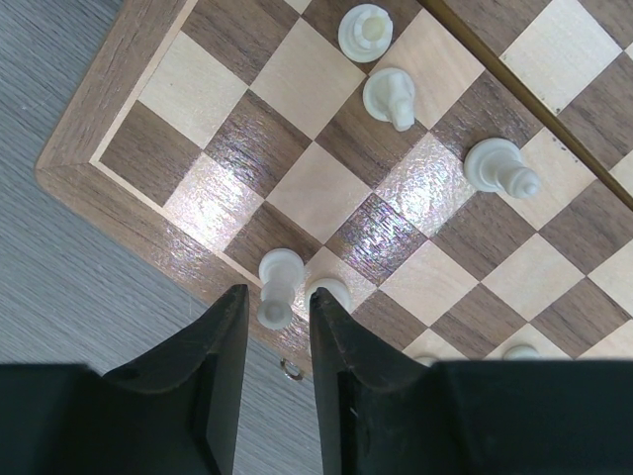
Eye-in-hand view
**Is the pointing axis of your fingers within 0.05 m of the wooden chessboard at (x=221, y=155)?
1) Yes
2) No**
1) Yes

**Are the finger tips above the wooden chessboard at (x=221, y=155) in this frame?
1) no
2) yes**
1) no

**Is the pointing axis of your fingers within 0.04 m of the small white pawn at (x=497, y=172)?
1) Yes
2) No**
2) No

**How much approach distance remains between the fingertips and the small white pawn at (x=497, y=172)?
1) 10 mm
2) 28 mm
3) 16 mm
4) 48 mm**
2) 28 mm

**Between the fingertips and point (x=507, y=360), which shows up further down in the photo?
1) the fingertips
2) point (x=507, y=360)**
2) point (x=507, y=360)

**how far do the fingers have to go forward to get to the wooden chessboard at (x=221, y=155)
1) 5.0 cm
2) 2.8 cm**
1) 5.0 cm

